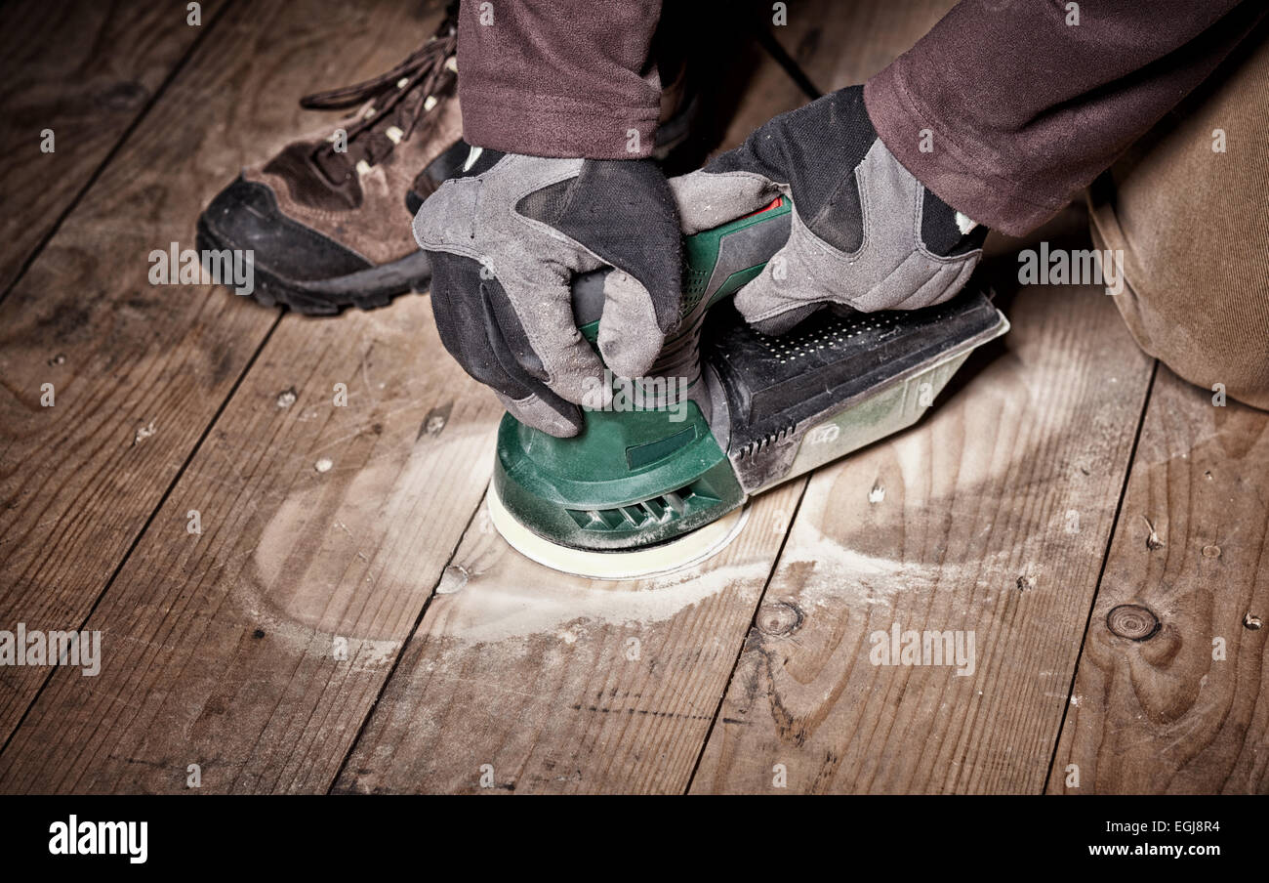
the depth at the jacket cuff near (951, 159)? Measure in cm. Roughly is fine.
86 cm.
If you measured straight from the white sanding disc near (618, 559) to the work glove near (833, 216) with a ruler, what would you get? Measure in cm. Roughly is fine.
21 cm.
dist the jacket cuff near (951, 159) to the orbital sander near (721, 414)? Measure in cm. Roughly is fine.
18 cm.
